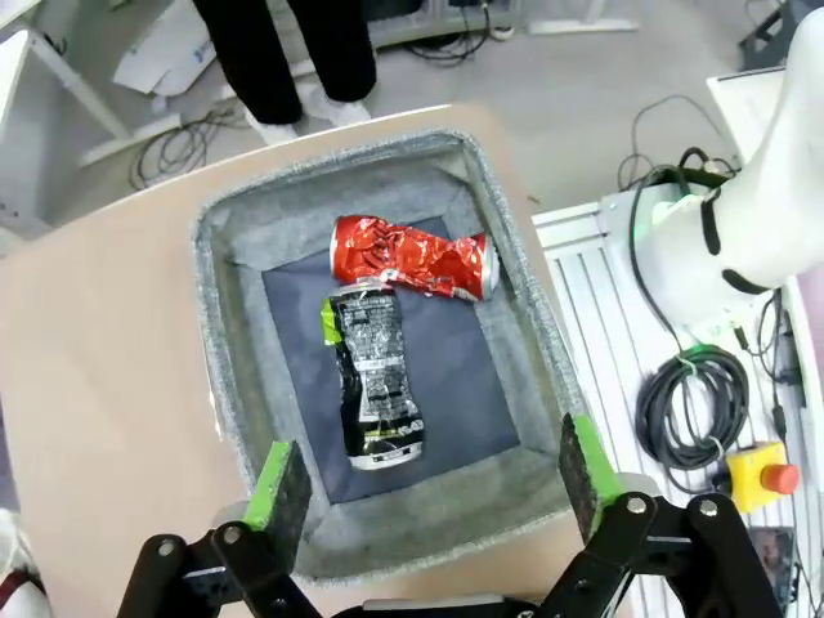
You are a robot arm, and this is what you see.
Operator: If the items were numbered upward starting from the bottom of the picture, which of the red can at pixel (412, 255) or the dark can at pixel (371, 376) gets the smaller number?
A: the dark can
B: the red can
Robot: A
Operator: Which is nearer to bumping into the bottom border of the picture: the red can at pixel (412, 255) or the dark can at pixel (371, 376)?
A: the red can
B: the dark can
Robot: B
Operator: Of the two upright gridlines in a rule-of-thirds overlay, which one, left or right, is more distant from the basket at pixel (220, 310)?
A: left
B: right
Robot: B
